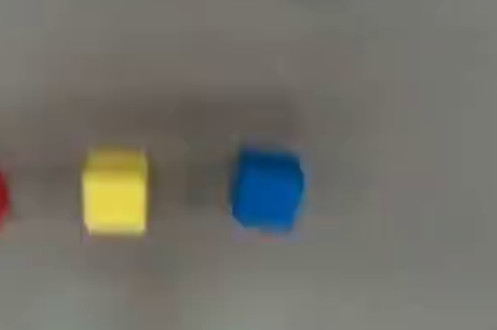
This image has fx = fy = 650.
If the yellow cube at (115, 174) gets towed away from the middle of the image, which side goes last, left or right? Answer: right
If this photo were mirrored top-to-bottom, would the yellow cube at (115, 174) appear on the left or right of the small solid dark-blue cube at (270, 179)? Answer: left
